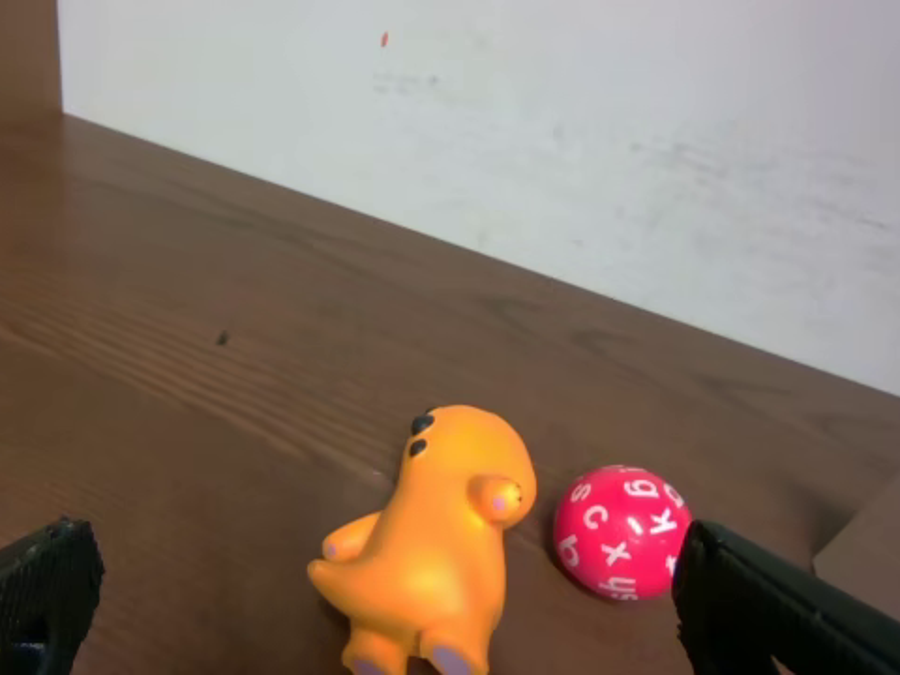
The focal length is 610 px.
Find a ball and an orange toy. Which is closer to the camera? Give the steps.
Ball: pixel (625, 518), depth ≈ 28.2 cm
Orange toy: pixel (407, 572), depth ≈ 22.1 cm
Comparison: 22.1 < 28.2
Answer: orange toy
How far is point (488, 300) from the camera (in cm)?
53.8
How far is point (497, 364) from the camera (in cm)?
45.9
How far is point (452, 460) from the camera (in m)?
0.274
